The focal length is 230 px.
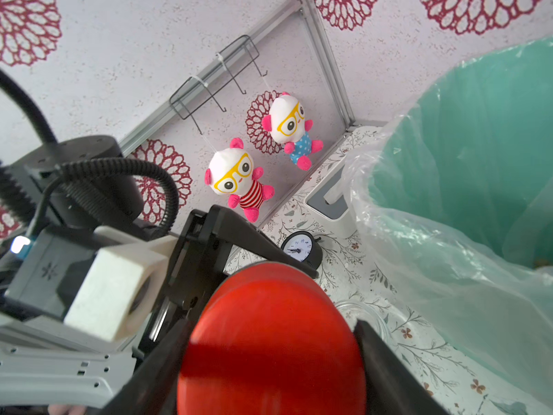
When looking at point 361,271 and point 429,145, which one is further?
point 361,271

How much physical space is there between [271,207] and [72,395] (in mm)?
530

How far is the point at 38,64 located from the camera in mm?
421

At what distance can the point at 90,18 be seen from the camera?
43.6cm

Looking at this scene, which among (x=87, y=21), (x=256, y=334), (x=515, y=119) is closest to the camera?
(x=256, y=334)

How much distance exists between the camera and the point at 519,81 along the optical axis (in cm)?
22.2

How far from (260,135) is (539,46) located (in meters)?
0.557

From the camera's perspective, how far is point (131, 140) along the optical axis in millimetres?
514

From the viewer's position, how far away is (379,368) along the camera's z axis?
7.6cm

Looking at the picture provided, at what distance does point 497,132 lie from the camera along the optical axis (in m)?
0.256

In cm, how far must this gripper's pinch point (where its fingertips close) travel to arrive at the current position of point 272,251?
8.4

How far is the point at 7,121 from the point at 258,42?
546 millimetres

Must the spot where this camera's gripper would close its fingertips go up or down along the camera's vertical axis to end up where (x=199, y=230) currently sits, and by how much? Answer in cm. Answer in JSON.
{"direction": "up", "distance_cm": 3.3}

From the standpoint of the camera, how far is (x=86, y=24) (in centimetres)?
43.5

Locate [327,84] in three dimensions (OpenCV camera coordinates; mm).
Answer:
(163, -367, 736)

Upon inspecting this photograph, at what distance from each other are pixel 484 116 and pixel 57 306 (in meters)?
0.372

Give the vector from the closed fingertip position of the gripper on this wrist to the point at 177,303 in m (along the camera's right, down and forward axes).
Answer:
(-0.067, 0.012, 0.063)

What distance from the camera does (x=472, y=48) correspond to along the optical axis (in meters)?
0.434

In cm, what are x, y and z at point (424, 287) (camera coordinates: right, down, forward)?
(9.7, 4.9, 15.4)

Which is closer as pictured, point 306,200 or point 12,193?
point 12,193

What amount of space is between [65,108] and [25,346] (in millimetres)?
400

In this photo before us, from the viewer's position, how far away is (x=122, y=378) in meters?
0.338

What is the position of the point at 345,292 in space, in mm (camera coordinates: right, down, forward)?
(126, 145, 430)

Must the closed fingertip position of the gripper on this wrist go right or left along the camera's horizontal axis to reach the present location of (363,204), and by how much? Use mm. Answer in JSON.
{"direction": "right", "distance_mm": 66}

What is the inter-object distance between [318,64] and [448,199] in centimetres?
58.3

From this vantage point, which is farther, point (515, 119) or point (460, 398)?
point (460, 398)

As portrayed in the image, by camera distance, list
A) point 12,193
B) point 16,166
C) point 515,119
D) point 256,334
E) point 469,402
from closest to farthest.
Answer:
point 256,334
point 12,193
point 16,166
point 515,119
point 469,402
